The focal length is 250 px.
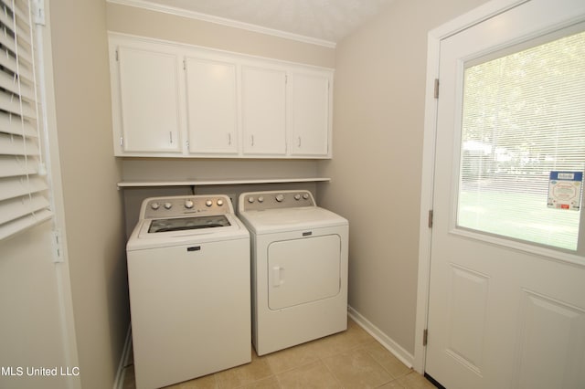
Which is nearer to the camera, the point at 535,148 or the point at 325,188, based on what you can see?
the point at 535,148

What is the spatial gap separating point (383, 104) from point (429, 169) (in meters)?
0.64

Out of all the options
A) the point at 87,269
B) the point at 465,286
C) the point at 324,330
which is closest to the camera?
the point at 87,269

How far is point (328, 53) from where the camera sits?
2.48 metres

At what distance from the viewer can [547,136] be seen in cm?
110

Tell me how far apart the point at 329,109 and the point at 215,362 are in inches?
92.1

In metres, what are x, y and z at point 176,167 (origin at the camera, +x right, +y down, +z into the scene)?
(-1.06, -0.25, 2.30)

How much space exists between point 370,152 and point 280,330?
1.57m

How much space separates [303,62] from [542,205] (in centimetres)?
208

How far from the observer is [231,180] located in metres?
2.38

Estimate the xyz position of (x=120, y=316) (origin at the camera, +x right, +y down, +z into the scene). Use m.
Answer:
(-1.24, 0.88, 1.81)

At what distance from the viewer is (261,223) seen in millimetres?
1895

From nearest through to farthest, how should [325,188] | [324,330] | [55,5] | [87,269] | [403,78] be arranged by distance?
[55,5] < [87,269] < [403,78] < [324,330] < [325,188]

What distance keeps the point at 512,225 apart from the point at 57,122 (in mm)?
2040

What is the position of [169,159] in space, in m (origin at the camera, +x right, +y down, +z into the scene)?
(-1.10, -0.31, 2.24)

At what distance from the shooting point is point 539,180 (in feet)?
3.69

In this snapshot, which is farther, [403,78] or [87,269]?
[403,78]

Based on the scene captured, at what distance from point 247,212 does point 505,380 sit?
194 centimetres

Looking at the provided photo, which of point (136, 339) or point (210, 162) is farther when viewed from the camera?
point (210, 162)

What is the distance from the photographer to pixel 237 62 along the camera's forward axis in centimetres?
213

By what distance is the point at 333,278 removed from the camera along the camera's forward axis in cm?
204

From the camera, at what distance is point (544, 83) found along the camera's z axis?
1105 millimetres

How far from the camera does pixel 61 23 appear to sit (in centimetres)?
103
